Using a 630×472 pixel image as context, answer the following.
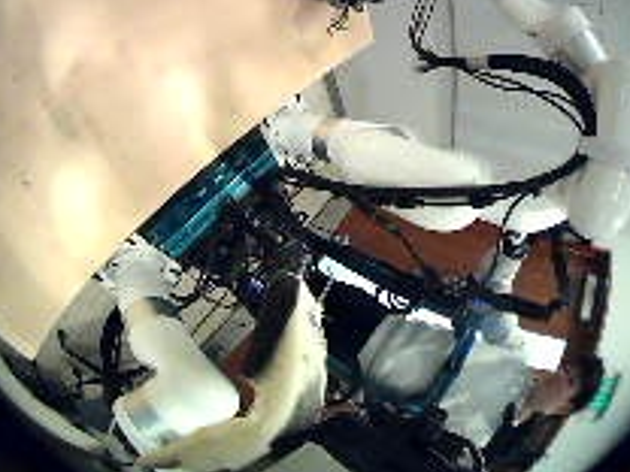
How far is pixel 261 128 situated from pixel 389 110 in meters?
1.081

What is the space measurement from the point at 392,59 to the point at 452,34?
358 millimetres

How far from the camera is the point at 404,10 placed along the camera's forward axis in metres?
0.620

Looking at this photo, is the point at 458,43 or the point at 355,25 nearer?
the point at 355,25

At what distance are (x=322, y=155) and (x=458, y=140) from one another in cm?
109.2

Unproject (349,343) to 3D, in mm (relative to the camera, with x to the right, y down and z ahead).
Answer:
(101, 346, 736)

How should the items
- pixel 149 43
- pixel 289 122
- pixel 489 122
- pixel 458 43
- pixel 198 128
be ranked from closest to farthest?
pixel 149 43, pixel 198 128, pixel 289 122, pixel 458 43, pixel 489 122

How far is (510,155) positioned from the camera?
3.064 ft

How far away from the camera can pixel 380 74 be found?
100.9 cm

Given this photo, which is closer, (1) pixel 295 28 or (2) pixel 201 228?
(1) pixel 295 28

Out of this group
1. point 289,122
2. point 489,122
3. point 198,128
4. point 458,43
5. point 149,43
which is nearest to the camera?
point 149,43

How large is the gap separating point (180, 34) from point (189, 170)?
8.59 inches

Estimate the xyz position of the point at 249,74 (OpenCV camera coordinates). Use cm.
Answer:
(-12.3, -27.2, 32.5)

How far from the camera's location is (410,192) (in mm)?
272

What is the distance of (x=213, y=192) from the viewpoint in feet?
1.487

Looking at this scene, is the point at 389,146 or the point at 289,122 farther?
the point at 289,122

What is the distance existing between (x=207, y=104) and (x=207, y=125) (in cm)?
3.6

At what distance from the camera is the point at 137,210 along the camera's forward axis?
1.046ft

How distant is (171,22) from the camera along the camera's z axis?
195 millimetres

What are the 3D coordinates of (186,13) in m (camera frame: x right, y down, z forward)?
(-0.205, -0.295, 0.198)

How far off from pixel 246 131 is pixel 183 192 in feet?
0.571

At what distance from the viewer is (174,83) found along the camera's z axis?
10.02 inches

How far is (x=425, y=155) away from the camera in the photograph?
0.266m
